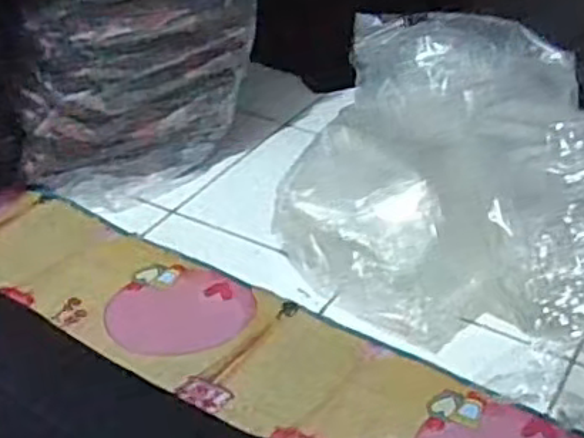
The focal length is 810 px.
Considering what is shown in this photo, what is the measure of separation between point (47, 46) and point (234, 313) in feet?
1.535

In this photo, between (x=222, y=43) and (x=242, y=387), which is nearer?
(x=242, y=387)

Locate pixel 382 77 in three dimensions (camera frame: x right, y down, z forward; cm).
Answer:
(15.7, -24.5, 140.7)

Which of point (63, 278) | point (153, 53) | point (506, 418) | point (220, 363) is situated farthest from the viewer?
point (153, 53)

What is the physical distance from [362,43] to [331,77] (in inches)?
10.29

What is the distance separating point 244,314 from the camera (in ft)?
3.387

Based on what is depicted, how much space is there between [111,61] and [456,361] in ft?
2.109

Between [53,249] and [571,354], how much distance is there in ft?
2.254

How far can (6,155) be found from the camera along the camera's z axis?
1.294 metres

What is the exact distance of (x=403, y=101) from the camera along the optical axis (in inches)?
52.65

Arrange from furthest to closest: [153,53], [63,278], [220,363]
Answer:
[153,53] > [63,278] > [220,363]

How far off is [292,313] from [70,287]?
0.289 m

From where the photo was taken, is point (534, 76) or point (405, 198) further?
point (534, 76)

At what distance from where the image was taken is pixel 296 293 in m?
1.070

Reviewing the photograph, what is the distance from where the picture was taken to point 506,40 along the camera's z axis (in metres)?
1.378

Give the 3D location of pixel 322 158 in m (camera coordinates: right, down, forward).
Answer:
(0.040, -0.077, 1.042)

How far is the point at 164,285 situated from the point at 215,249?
4.13 inches

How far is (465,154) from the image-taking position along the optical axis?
48.40 inches

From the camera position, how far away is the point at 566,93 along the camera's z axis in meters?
1.296

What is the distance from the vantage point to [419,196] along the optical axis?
1.050 meters

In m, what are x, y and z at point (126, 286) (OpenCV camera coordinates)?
(-0.215, 0.089, 1.075)

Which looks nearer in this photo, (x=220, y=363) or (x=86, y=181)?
(x=220, y=363)

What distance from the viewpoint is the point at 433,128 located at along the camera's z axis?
129.1 centimetres
